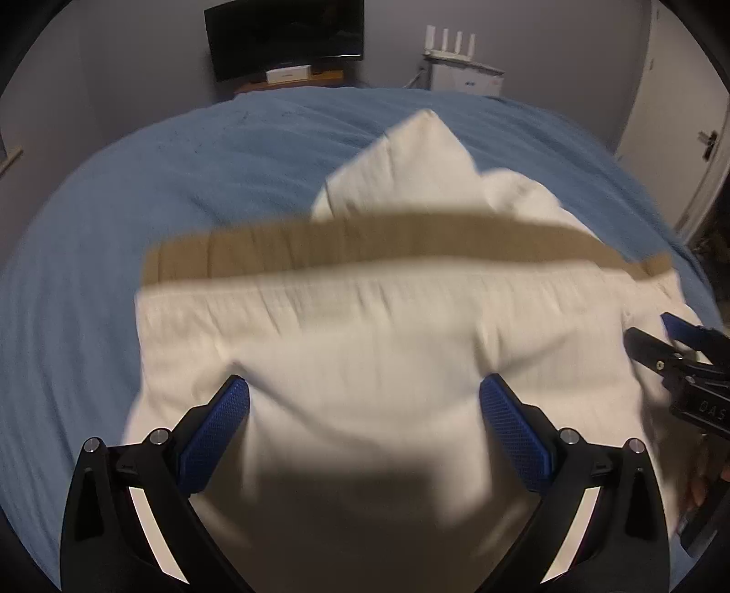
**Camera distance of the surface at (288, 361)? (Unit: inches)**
Somewhere near 4.7 inches.

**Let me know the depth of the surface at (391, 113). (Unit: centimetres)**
About 40.2 centimetres.

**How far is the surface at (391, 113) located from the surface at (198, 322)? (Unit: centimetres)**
Just about 45.0 centimetres.

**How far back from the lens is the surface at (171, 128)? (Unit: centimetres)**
Looks like 44.9 centimetres.

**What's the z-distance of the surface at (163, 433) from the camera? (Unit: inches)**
Around 2.4 inches.

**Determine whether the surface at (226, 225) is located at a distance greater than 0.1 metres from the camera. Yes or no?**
Yes.

